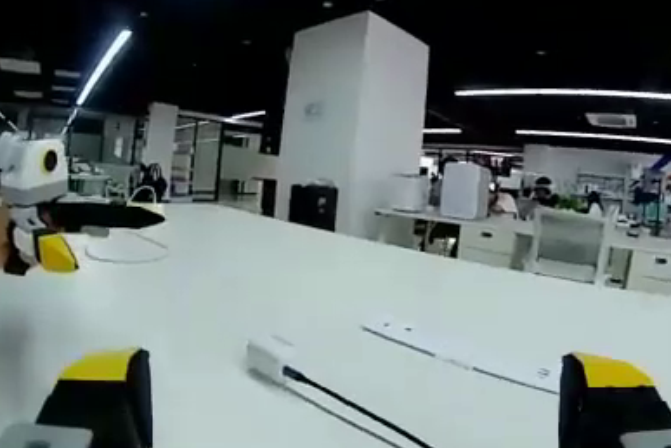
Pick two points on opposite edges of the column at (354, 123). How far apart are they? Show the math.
Real size ≈ 144.9 cm
Endpoints: (283, 114), (422, 132)
Apparent size = √((422 − 283)² + (132 − 114)²) = 140 px
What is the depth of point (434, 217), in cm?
255.7
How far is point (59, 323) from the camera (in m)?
0.331
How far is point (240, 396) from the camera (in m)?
0.293
